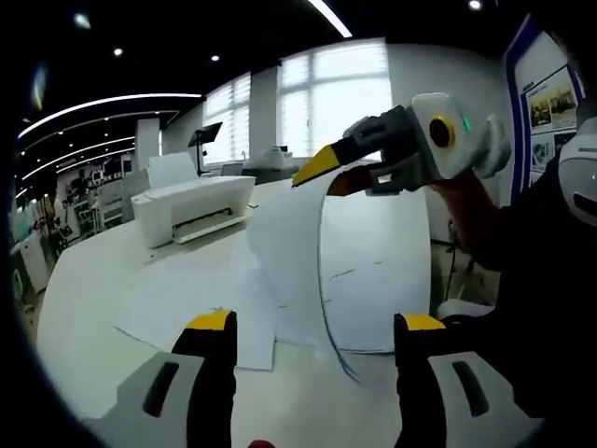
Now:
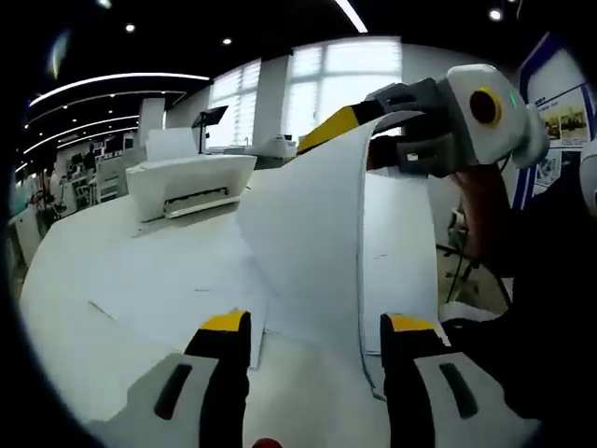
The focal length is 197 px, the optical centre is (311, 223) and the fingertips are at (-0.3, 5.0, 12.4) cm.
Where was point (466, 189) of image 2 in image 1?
[444, 196]
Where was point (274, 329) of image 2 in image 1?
[285, 336]
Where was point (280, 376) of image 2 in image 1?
[291, 380]
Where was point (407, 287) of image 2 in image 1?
[400, 290]
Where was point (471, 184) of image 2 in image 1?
[447, 191]
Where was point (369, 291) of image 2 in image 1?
[368, 296]
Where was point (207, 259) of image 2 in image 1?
[220, 280]
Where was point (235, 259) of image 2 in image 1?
[245, 276]
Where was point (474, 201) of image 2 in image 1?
[453, 205]
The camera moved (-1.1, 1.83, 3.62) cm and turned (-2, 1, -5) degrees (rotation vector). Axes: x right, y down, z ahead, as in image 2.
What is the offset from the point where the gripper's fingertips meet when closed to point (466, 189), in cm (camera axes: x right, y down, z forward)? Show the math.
In image 1: (444, 196)
Lens distortion: too large to triangulate
Depth ≈ 17.2 cm
Right of the camera ≈ 17.9 cm
Down from the camera ≈ -4.0 cm
Offset = (right, down, depth) − fingertips = (17.9, -4.0, 17.2) − (-0.3, 5.0, 12.4) = (18.2, -9.0, 4.8) cm
Is that point where the fingertips would close? no
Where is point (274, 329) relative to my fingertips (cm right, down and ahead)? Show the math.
In image 1: (285, 336)
Lens distortion: too large to triangulate
Depth ≈ 18.9 cm
Right of the camera ≈ -4.0 cm
Down from the camera ≈ 11.4 cm
Offset = (right, down, depth) − fingertips = (-4.0, 11.4, 18.9) − (-0.3, 5.0, 12.4) = (-3.7, 6.4, 6.5) cm
Is that point where the fingertips would close? no
